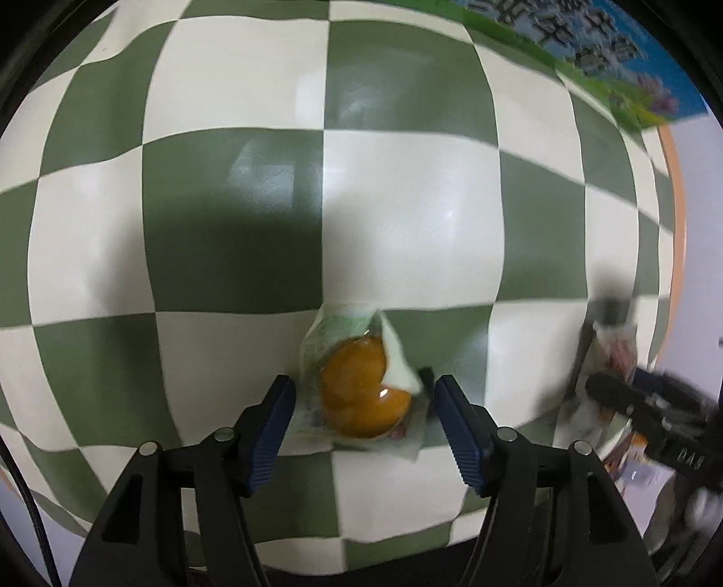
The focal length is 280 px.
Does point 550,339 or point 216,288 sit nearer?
point 216,288

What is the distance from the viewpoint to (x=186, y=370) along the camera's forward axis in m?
0.09

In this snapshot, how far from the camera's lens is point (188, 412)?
90 millimetres

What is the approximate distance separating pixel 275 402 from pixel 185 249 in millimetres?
59

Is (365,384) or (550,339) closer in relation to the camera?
(365,384)

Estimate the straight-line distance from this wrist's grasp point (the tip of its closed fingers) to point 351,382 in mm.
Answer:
43

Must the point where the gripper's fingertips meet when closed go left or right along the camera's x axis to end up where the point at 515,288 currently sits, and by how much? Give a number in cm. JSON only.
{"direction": "right", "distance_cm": 6.3}

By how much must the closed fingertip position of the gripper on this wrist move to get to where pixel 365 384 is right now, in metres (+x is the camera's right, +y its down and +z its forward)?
(0.002, -0.009, -0.042)

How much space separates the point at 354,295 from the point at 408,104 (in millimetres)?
73

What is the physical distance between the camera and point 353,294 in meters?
0.09

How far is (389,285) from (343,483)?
3.62 inches

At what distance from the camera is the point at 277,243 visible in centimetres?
8.5

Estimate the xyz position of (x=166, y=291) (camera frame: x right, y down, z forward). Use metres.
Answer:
(-0.068, -0.005, 0.080)

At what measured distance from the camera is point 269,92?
0.229 feet

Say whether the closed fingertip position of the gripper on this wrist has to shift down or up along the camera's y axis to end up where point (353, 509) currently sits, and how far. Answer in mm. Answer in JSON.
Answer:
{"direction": "down", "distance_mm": 68}

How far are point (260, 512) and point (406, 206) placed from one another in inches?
6.04

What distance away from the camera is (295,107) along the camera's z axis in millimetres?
74

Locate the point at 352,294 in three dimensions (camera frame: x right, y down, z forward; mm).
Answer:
(-3, -4, 94)

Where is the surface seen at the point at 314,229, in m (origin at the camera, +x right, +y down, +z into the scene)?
(-0.015, -0.025, 0.087)

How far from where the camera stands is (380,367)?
0.09 meters

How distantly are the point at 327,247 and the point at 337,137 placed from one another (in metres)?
0.04

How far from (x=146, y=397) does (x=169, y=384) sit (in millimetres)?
17

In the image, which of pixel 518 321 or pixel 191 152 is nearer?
pixel 191 152

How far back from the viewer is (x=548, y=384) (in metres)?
0.12

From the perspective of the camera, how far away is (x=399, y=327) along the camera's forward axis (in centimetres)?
9.8
